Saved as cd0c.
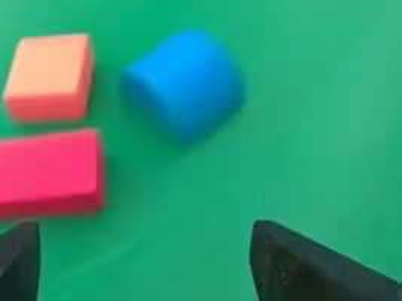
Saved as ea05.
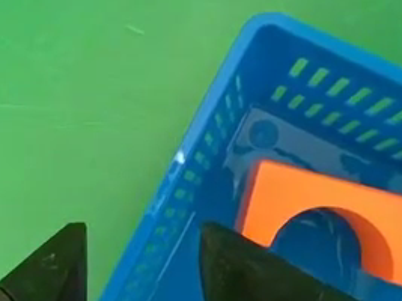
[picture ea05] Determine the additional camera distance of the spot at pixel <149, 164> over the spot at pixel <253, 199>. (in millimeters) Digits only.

37

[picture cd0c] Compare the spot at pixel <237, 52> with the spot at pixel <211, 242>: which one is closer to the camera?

spot at pixel <211, 242>

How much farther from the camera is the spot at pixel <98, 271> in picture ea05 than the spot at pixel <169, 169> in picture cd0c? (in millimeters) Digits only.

30

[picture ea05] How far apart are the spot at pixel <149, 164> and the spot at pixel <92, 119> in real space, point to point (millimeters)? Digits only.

31

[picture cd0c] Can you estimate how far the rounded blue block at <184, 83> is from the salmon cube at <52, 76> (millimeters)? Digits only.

51

